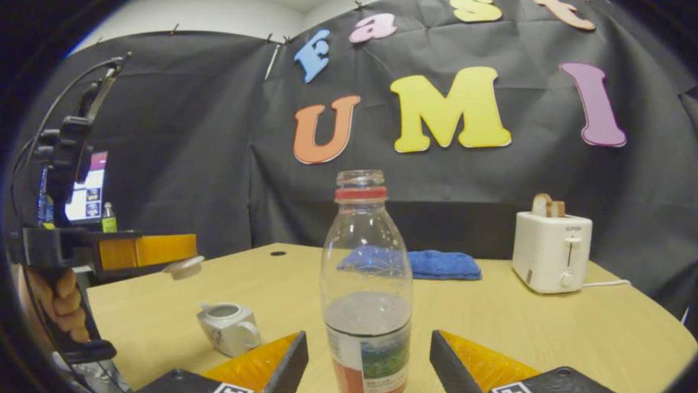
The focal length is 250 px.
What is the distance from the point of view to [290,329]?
0.319m

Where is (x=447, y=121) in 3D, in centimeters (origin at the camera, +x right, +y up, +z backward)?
(30.3, 28.5, -74.2)

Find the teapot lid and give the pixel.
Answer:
(185,268)

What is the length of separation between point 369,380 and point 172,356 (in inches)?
11.26

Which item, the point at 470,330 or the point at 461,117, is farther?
the point at 461,117

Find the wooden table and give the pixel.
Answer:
(568, 344)

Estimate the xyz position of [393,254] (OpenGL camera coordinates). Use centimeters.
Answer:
(2.7, -3.9, -14.6)

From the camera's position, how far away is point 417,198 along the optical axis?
789 mm

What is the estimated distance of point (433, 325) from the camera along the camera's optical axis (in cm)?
30.6

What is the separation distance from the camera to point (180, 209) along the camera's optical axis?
96.0cm

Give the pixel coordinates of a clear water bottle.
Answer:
(367, 306)

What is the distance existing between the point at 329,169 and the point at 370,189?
846mm

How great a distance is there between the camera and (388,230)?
155 mm

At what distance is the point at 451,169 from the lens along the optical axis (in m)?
0.734

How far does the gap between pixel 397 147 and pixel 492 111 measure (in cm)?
34.7

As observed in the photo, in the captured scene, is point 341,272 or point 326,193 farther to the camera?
point 326,193

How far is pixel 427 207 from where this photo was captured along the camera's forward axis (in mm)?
765

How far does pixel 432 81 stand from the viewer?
767 mm

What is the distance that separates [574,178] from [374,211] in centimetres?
71.6

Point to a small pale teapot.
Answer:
[229, 327]
